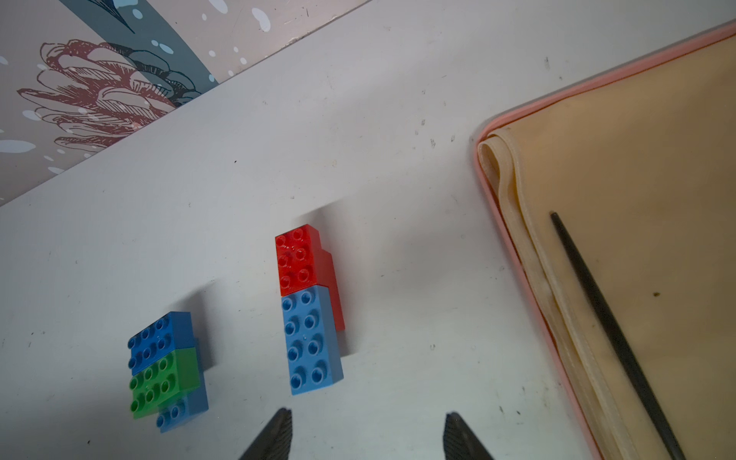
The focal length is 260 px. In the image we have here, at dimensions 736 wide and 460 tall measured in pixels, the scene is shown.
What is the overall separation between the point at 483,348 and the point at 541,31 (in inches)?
10.73

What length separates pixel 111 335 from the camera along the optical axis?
29.5 cm

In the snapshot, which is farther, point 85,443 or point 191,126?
point 191,126

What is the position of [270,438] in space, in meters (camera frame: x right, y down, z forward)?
(-0.027, 0.054, 0.071)

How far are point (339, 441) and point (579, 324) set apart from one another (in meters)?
0.18

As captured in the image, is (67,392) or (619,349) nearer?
(619,349)

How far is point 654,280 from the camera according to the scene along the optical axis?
0.16m

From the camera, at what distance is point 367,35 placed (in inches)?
12.33

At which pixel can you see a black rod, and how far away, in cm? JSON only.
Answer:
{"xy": [597, 311], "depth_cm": 16.2}

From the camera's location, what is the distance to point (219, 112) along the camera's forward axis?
0.36 m

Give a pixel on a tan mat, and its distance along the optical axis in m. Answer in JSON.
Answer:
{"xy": [636, 159], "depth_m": 0.181}

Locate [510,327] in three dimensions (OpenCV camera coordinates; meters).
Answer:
(0.099, 0.065, 0.182)

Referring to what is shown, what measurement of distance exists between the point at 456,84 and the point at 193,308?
34.4cm

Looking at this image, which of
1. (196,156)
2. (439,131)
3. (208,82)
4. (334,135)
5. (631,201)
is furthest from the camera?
(208,82)

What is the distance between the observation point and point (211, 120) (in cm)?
35.8

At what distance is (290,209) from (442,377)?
199 millimetres

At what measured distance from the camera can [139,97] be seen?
1.349 feet

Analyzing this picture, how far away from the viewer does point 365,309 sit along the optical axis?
0.22m

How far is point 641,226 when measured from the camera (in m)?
0.17
